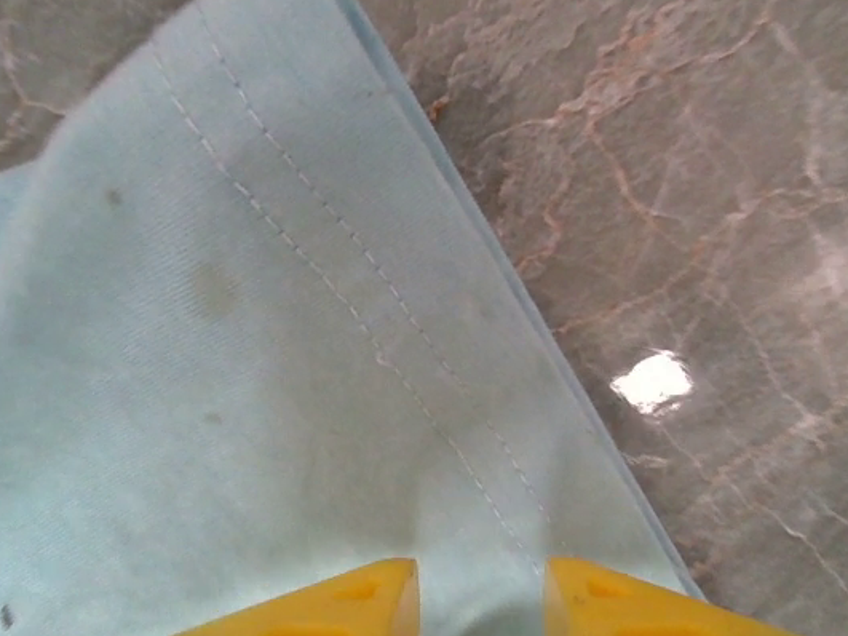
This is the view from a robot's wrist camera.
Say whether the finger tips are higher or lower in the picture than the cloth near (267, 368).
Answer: The finger tips are lower in the picture.
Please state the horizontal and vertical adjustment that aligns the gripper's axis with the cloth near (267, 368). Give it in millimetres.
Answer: Move 33mm to the left and 28mm up.
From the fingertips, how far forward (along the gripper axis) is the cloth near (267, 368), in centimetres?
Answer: Something like 1.6cm.
